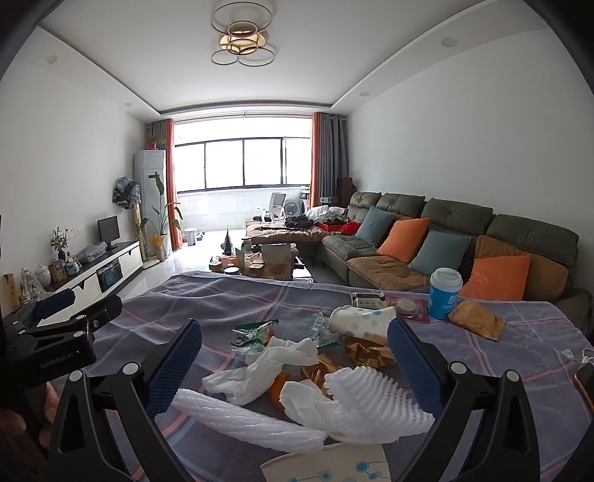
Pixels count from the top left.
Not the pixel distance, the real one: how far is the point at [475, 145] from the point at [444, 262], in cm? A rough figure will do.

100 cm or so.

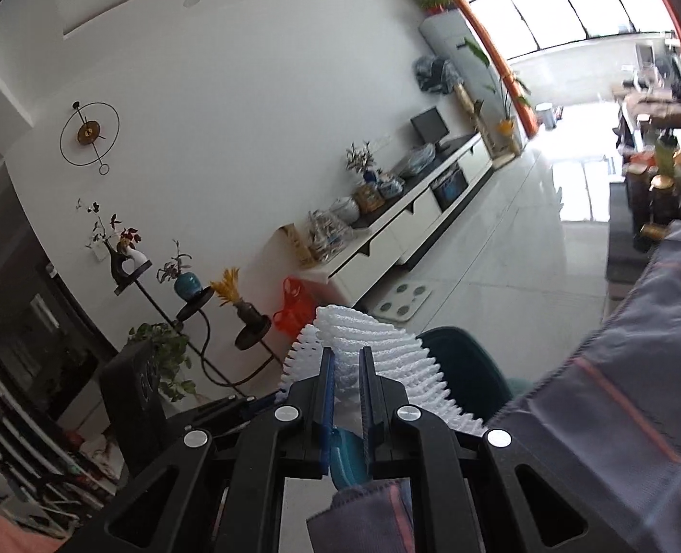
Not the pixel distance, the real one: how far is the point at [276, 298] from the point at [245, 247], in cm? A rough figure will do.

35 cm or so.

